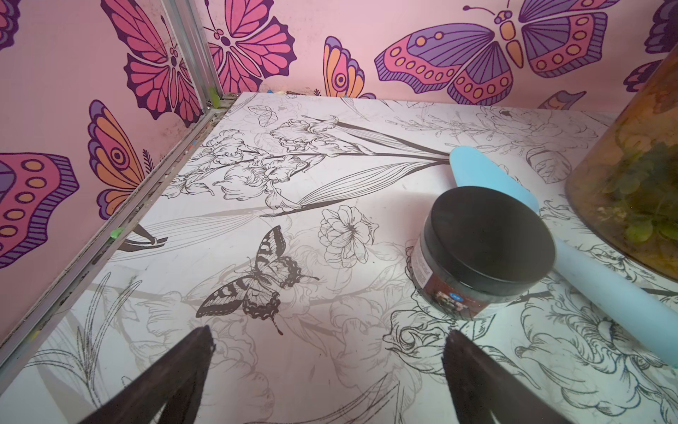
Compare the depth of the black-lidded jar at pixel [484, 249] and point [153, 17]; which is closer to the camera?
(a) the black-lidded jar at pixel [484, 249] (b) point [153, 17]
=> a
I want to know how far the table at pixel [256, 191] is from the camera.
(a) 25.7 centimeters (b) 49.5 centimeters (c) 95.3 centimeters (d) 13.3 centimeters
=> a
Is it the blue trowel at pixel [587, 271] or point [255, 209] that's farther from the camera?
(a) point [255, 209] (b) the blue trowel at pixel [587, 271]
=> a
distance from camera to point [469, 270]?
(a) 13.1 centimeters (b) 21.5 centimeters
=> a
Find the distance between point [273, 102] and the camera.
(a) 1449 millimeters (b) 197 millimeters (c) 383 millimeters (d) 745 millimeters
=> c
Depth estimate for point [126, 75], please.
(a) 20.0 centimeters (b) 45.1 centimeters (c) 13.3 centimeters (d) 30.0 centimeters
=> d
